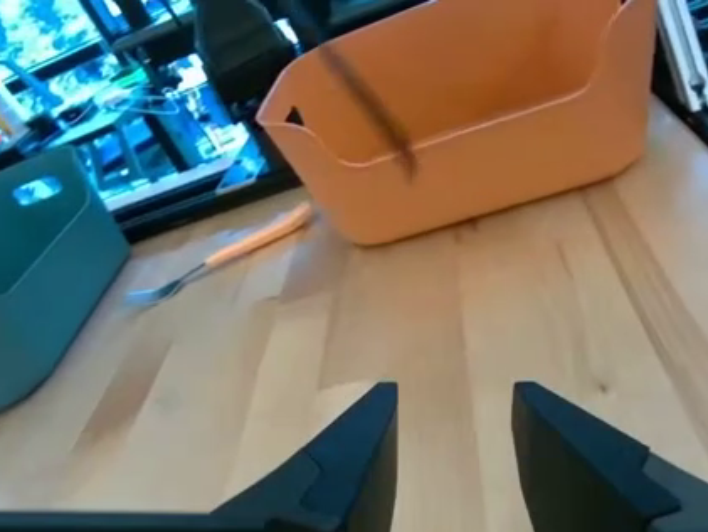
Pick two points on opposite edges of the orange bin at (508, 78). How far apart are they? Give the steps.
Physical size: about 24.5 cm
Opposite edges: (286, 158), (653, 50)
Size in the image = sqrt((653 - 286)^2 + (158 - 50)^2) = 383 px
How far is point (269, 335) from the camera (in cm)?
39.2
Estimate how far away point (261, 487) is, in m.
0.064
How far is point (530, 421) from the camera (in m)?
0.092
